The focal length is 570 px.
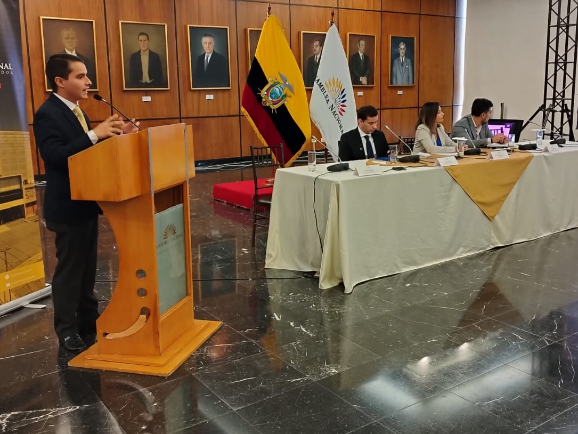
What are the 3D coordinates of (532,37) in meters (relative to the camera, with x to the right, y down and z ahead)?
(4.73, -3.49, 10.62)

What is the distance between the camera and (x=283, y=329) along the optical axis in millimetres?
3318

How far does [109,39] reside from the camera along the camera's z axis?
8.39 meters

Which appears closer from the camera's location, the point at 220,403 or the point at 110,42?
the point at 220,403

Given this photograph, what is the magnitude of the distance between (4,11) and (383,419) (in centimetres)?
315

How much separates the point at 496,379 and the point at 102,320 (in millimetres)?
1941

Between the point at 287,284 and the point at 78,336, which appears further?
the point at 287,284

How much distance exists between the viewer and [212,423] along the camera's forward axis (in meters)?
2.39

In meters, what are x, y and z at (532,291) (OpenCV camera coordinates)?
(1.66, 0.51, 3.81)

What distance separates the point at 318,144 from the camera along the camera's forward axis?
438 inches

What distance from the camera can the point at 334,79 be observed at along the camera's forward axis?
17.5 feet

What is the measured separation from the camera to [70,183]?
274 cm

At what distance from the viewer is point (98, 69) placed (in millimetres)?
8328

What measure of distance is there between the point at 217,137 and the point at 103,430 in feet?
24.9

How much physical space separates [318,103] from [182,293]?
2669 millimetres

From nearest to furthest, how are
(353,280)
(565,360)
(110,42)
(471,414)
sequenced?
(471,414)
(565,360)
(353,280)
(110,42)

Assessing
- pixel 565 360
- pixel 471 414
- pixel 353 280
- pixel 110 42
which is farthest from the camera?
pixel 110 42

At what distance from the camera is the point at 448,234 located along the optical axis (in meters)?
4.42

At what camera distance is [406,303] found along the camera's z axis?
3.66 m

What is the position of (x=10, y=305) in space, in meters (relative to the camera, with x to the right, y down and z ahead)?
(-1.72, 0.54, 3.67)

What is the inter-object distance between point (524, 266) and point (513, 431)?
2312mm

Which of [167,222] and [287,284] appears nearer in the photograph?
[167,222]

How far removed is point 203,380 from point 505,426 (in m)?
1.36
